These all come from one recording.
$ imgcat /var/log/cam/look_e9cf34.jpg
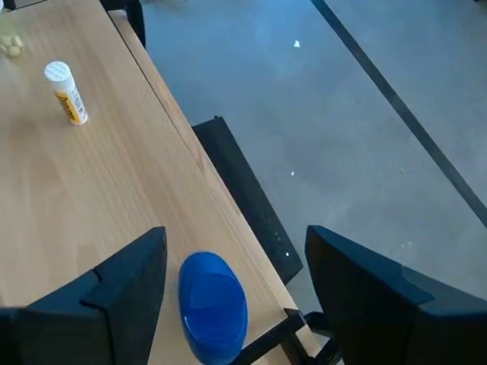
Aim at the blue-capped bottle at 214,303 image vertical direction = Down
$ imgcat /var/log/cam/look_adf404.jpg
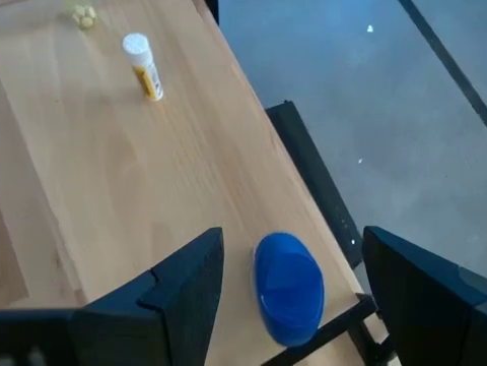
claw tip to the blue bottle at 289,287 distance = 9.0 centimeters
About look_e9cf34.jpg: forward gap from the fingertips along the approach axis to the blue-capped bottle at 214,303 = 5.9 centimeters
